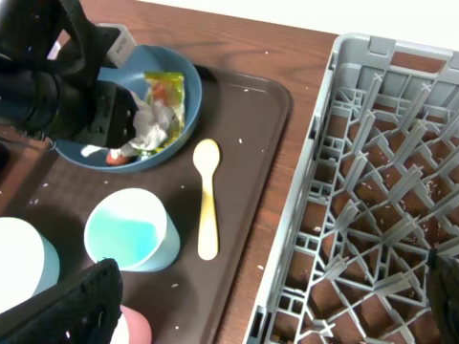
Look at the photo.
Tell me which way the blue bowl at column 152, row 57 should move sideways to be centred in the frame. Format: JSON
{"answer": "right"}
Which way along the image's horizontal axis does the small white bowl at column 12, row 264 need to go to meet the light blue cup at column 131, row 235? Reply with left or right. Format: JSON
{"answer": "right"}
To reach the blue bowl at column 152, row 57 in this image, which way should the light blue cup at column 131, row 235 go vertically? Format: JSON
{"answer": "up"}
Which way in the image, up or down, should the robot move the blue bowl at column 152, row 57 to put it at the small white bowl at column 12, row 264? Format: JSON
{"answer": "down"}
